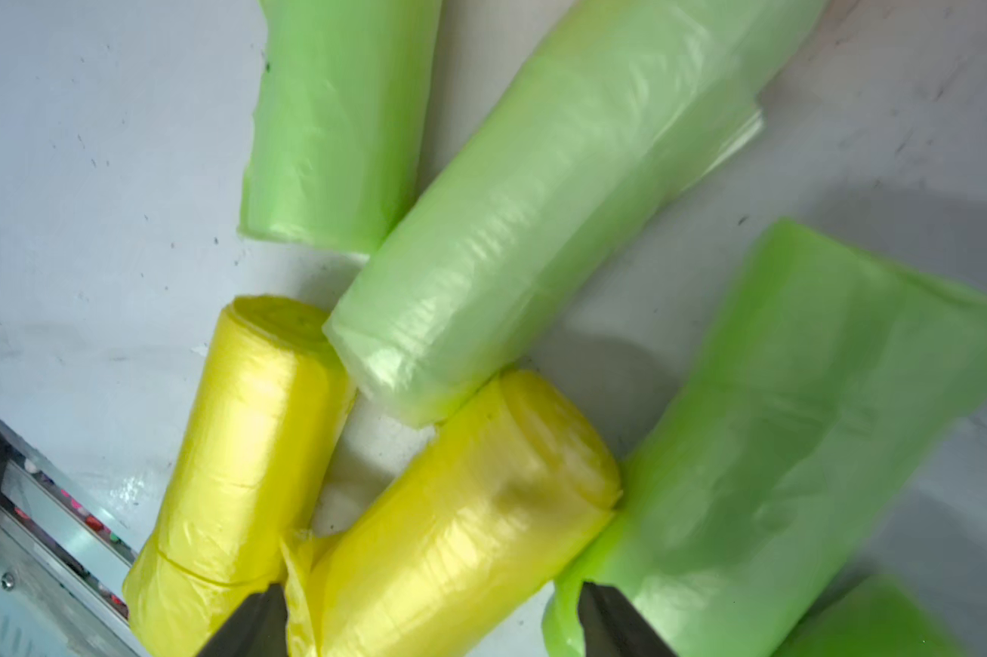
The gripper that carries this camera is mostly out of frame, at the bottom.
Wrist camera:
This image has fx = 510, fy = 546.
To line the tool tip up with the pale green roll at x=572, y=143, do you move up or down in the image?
up
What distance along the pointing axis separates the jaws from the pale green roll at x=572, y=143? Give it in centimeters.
6.4 cm
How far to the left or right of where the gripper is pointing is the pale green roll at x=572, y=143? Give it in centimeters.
right: 3.3 cm
